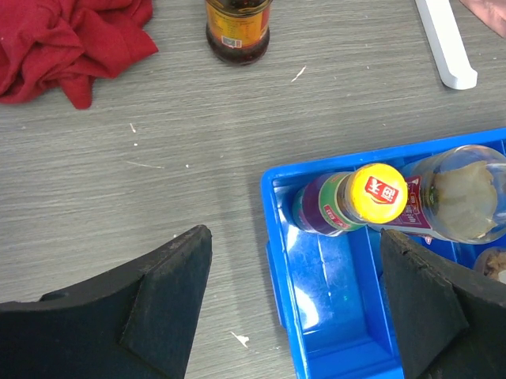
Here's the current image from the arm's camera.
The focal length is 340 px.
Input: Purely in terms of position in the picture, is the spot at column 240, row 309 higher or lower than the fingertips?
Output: The spot at column 240, row 309 is lower in the picture.
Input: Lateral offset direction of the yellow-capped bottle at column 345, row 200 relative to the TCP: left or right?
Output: The yellow-capped bottle at column 345, row 200? right.
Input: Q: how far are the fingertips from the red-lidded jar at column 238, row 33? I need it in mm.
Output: About 230 mm from the red-lidded jar at column 238, row 33.
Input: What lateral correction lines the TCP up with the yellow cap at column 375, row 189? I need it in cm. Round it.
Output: It comes to 4 cm to the right.
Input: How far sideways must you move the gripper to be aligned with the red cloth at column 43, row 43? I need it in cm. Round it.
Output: Roughly 21 cm to the left.
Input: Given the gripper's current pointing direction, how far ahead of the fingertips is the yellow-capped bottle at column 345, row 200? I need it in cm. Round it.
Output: That'd be 4 cm.
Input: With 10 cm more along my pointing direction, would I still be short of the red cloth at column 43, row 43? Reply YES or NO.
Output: YES
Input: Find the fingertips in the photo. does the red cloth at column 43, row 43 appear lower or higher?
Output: The red cloth at column 43, row 43 is higher in the photo.
